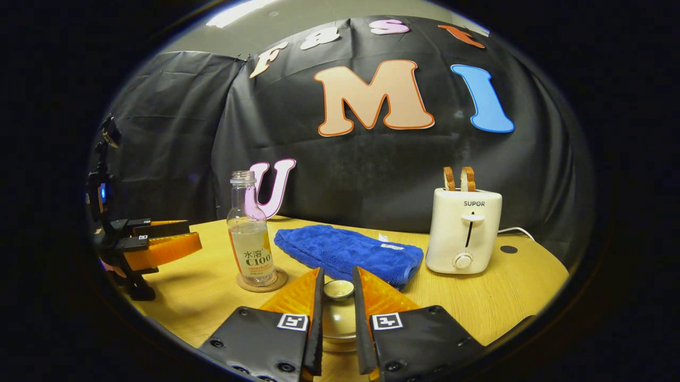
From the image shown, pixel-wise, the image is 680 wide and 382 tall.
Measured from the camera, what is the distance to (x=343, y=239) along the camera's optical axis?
0.42 meters

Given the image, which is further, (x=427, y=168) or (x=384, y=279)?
(x=427, y=168)

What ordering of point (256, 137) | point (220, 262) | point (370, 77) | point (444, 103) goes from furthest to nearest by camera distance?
point (256, 137), point (370, 77), point (444, 103), point (220, 262)

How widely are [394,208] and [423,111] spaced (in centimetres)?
37.8

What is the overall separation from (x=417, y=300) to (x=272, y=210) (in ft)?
2.04

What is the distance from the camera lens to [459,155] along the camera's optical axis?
1.361 feet

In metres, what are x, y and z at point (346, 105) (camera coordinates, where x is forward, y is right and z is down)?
(0.524, 0.021, -0.357)

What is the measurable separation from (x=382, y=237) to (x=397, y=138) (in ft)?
1.19

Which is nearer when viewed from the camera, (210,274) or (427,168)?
(210,274)

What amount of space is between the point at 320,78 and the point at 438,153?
0.55m

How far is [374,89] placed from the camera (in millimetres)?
470

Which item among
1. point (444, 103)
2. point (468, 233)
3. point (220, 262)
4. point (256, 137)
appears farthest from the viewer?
point (256, 137)

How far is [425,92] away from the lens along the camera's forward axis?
16.09 inches

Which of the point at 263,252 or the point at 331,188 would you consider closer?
the point at 263,252

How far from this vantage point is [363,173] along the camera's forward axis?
0.57m

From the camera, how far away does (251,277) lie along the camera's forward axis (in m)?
0.22

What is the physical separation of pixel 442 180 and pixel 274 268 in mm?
518

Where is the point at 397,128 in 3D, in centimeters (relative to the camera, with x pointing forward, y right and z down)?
(48.1, 17.9, -23.9)

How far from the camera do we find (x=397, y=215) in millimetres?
558

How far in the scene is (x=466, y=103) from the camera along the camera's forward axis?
0.35 m

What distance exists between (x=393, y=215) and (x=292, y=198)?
433 mm

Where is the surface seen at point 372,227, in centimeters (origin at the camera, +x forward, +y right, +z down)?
(61.4, 11.7, 13.8)

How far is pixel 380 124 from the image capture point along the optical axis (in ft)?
1.64
